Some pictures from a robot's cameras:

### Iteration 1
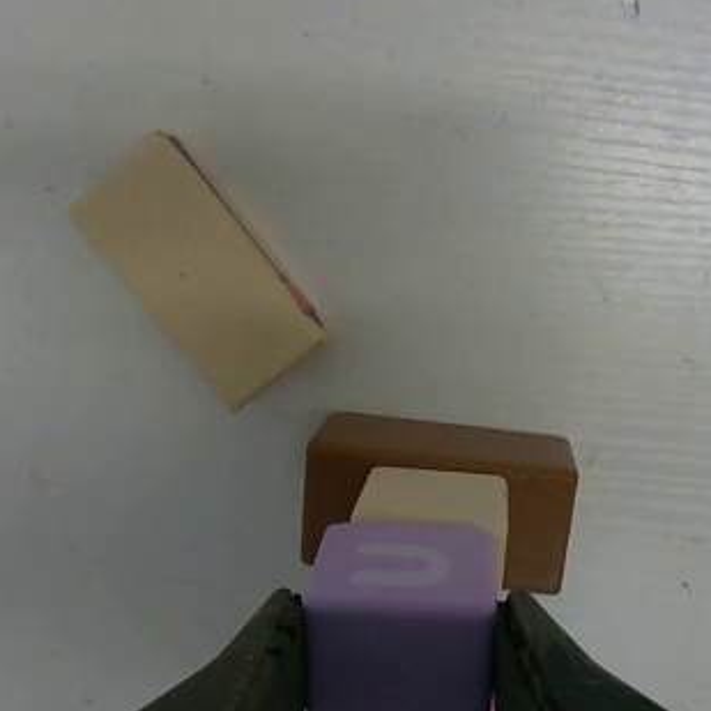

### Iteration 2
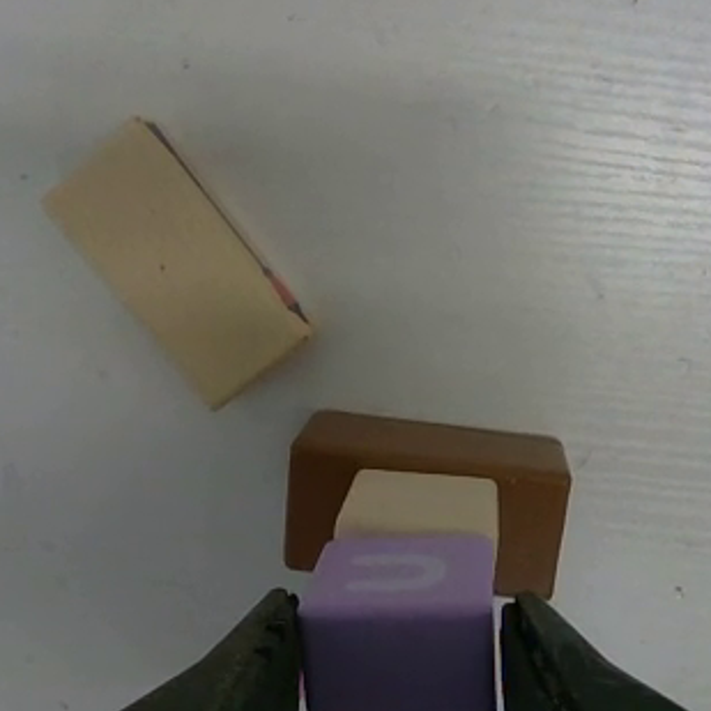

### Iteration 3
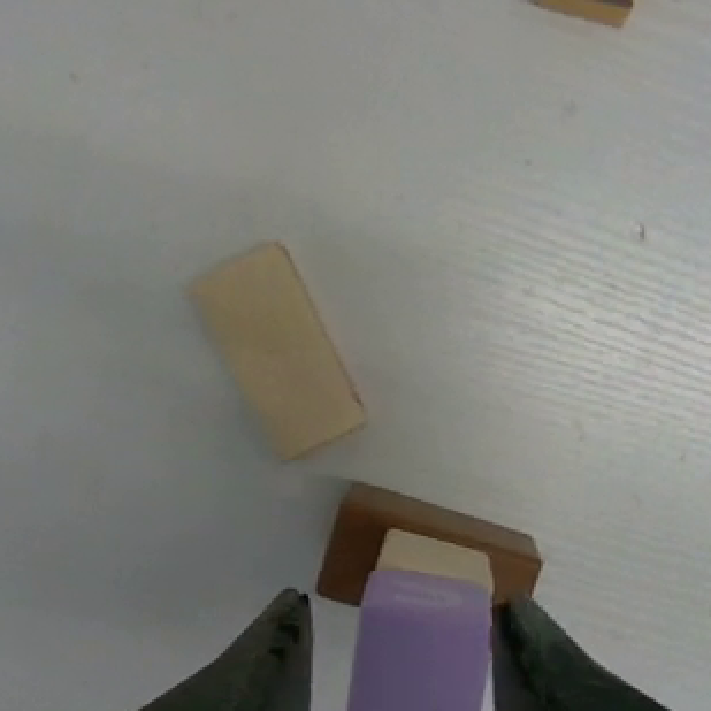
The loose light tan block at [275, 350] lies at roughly 262 mm from the camera.
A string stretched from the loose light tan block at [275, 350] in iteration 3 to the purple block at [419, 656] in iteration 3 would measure 107 mm.
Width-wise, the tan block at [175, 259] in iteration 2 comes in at 30 mm.
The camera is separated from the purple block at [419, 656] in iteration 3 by 197 mm.
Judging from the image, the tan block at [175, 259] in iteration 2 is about 59 mm long.
